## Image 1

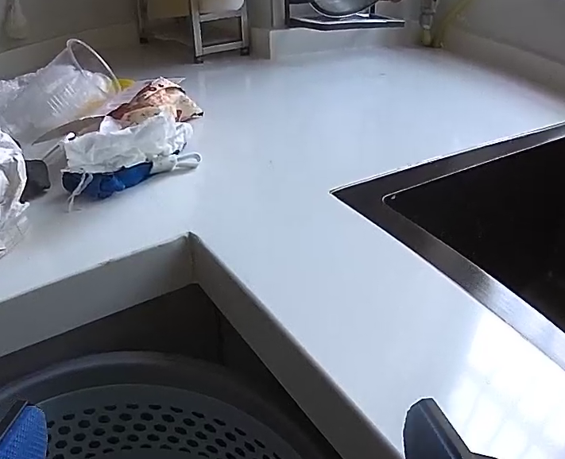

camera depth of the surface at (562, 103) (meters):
0.548
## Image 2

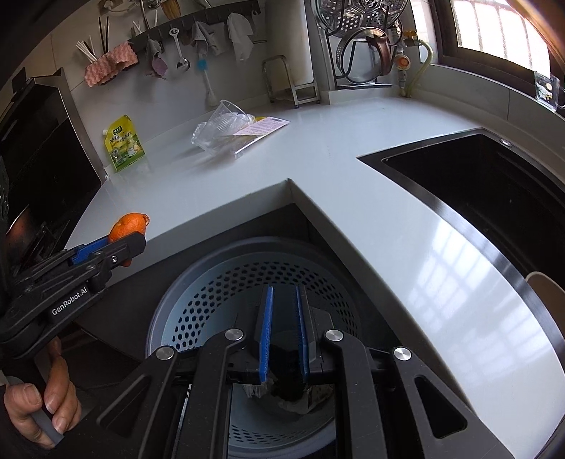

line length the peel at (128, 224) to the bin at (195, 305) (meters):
0.182
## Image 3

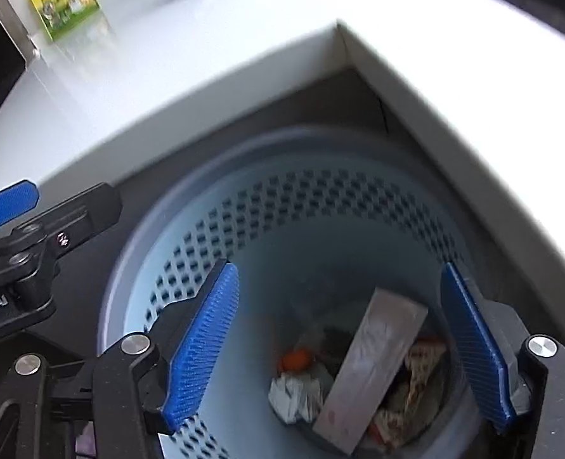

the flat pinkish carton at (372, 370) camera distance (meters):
0.360
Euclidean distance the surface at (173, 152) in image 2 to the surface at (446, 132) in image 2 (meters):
0.640
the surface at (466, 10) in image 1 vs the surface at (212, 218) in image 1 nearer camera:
surface at (212, 218) in image 1
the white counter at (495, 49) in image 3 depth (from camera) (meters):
0.161
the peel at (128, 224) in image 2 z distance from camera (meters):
0.152
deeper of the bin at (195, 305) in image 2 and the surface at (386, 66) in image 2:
surface at (386, 66) in image 2
